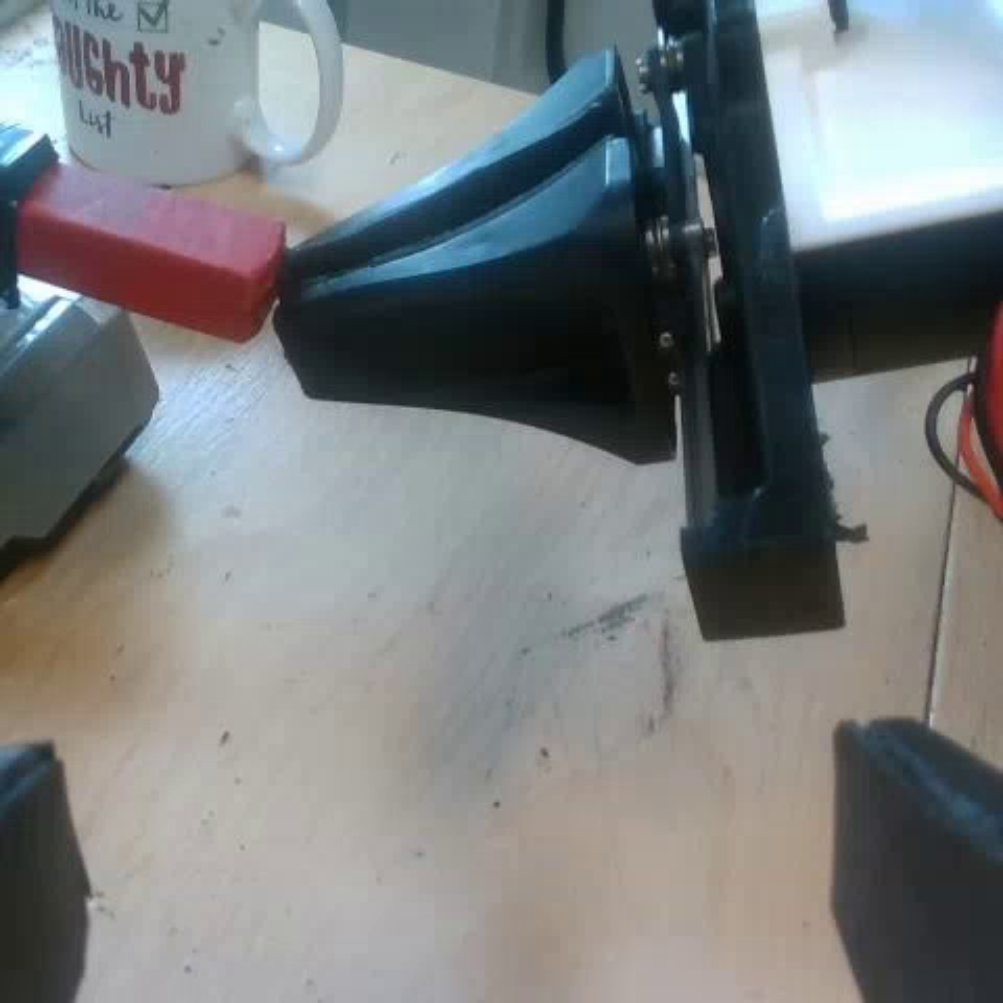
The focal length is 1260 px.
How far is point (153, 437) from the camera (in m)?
0.413
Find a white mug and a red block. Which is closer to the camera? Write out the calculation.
White mug: pixel (182, 84), depth: about 48.8 cm
Red block: pixel (151, 251), depth: about 22.7 cm
Comparison: 22.7 < 48.8
Closer: red block
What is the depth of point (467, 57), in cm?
122.9
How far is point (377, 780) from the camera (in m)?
0.329
